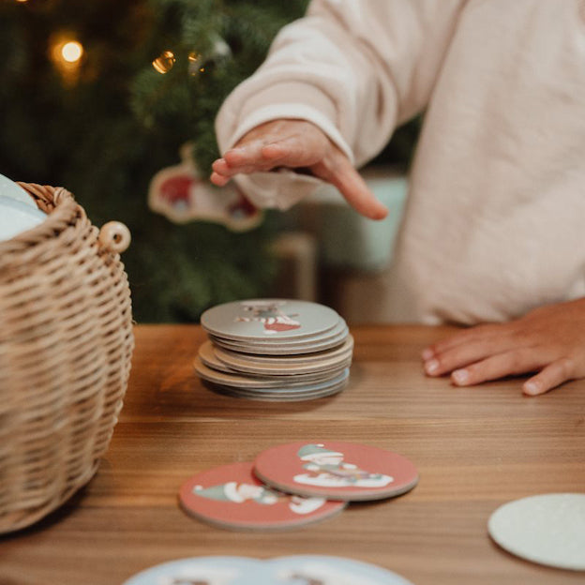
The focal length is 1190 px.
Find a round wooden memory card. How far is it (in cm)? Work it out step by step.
Location: (248, 501)
Endpoints: (181, 491), (340, 510)
Apparent size = √((340 − 181)² + (510 − 491)²) = 160 px
True size ≈ 6.3 cm
Distance = focal length × true size / apparent size = 1190 × 6.3 / 160 = 46.9 cm
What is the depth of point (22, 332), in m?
0.432
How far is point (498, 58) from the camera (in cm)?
69.0
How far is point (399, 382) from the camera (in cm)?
59.2
